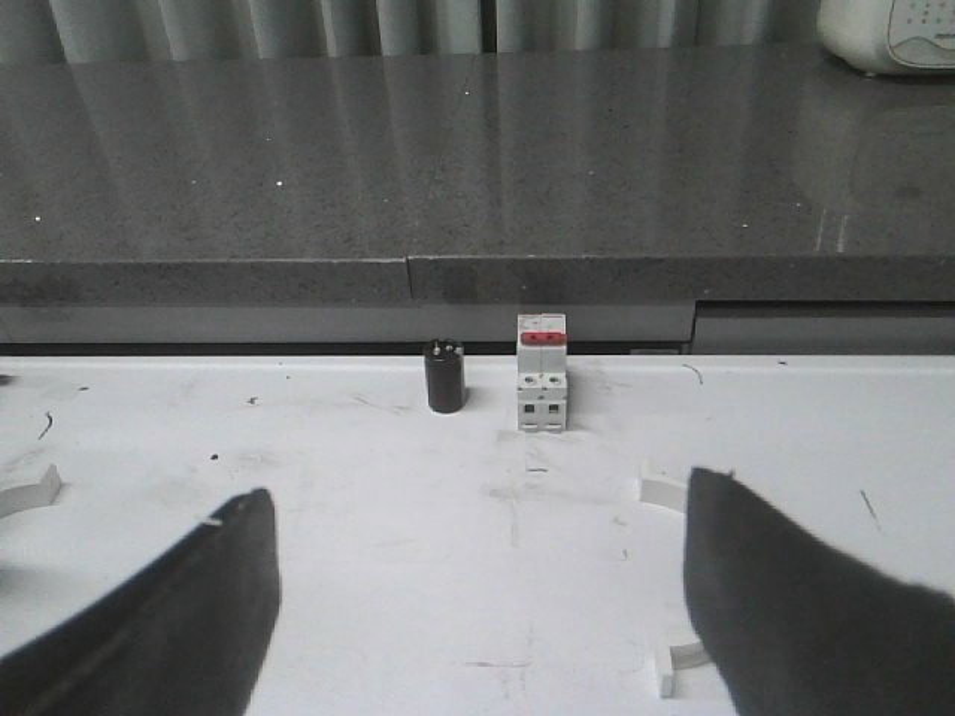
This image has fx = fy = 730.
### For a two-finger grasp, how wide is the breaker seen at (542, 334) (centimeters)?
3.4 cm

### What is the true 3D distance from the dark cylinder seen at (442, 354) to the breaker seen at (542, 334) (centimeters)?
7.7 cm

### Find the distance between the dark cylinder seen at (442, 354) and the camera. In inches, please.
21.3 in

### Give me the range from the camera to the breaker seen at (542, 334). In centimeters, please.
51.7 cm

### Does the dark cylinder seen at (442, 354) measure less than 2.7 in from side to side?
yes

